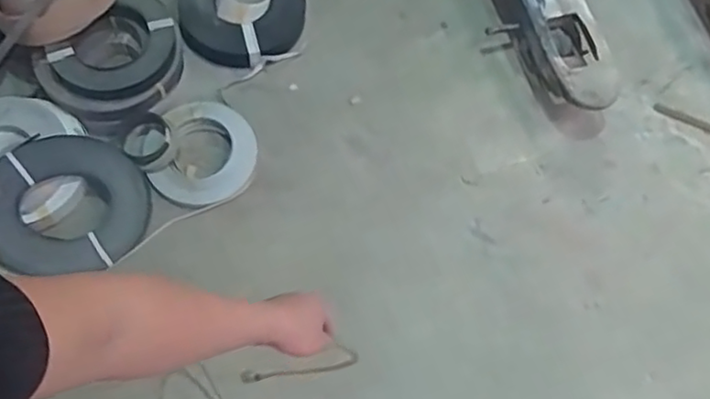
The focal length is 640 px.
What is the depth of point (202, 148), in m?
1.612
